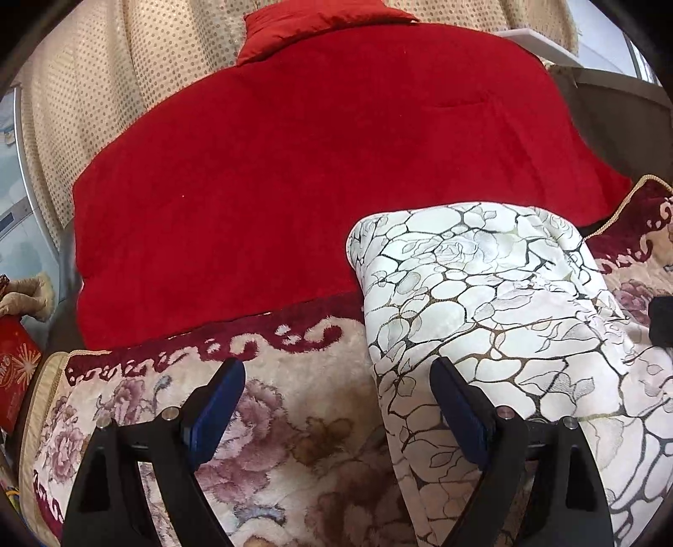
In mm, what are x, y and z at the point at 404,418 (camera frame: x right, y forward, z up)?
(36, 122, -69)

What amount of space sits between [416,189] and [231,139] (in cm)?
33.0

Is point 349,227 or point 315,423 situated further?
point 349,227

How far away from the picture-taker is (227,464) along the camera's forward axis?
0.177m

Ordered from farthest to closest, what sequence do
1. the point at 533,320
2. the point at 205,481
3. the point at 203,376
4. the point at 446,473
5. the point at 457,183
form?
the point at 457,183, the point at 203,376, the point at 205,481, the point at 533,320, the point at 446,473

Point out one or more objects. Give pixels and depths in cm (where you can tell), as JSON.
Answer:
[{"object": "red box", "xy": [15, 378]}, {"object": "floral rug", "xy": [294, 454], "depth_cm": 17.8}, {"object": "white garment", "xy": [496, 328], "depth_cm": 11.5}, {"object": "beige dotted curtain", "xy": [105, 97]}, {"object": "red blanket", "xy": [319, 177], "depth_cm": 36.7}]

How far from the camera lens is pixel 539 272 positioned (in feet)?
0.445

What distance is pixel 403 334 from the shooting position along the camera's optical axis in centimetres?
14.9

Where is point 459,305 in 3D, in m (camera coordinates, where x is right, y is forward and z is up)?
(0.072, 0.138, -0.010)

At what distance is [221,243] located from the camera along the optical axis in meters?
0.381

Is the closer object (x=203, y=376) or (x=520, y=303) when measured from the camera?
(x=520, y=303)

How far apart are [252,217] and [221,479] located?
0.352 meters

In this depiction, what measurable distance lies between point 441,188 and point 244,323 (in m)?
0.343

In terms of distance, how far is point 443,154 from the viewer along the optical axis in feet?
1.106

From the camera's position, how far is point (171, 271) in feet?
1.280

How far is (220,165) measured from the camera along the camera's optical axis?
0.381 meters

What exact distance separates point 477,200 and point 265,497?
0.441m

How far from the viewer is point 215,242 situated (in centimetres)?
38.2
